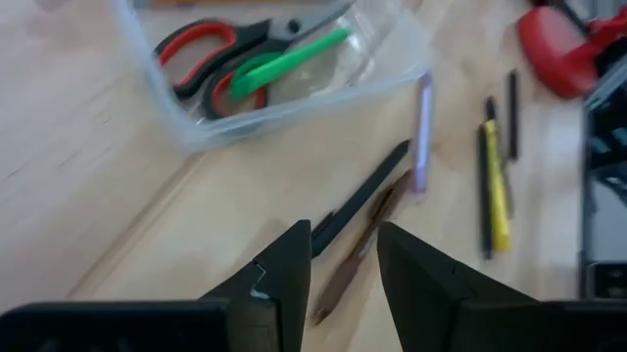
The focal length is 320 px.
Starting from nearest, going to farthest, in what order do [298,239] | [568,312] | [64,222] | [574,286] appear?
1. [568,312]
2. [298,239]
3. [64,222]
4. [574,286]

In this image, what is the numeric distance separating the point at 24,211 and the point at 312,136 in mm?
173

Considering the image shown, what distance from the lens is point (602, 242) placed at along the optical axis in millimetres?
358

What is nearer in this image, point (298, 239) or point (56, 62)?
point (298, 239)

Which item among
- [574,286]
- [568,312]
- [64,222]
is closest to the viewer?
[568,312]

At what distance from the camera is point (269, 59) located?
9.03 inches

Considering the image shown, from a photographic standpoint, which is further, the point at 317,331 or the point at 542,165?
the point at 542,165

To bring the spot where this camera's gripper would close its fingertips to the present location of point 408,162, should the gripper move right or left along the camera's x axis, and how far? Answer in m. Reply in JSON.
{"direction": "right", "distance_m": 0.072}

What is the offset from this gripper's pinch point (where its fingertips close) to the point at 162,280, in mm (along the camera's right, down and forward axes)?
(-92, 35, 58)

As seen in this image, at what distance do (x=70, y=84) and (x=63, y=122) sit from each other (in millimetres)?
24

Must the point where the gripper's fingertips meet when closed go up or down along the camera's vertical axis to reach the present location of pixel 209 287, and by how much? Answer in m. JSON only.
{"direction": "down", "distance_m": 0.042}

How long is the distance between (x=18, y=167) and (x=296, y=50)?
0.188 meters

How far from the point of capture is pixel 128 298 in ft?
0.518

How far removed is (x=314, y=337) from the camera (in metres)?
0.199

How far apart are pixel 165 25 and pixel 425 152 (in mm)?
236

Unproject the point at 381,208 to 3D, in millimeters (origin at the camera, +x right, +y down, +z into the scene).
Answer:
(52, 23, 251)

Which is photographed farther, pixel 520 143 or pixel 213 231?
pixel 520 143

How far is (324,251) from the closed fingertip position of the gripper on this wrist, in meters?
0.116

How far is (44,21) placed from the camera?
178mm

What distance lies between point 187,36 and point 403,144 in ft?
0.626

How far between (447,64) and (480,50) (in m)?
0.079

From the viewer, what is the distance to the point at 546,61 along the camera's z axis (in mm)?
431

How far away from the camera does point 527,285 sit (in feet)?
0.995

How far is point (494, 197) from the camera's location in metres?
0.304

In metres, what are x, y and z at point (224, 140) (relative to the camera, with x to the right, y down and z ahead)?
(-0.060, -0.026, 0.209)

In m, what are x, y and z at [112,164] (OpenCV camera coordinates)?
(-0.112, -0.008, 0.173)

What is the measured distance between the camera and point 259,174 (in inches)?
8.42
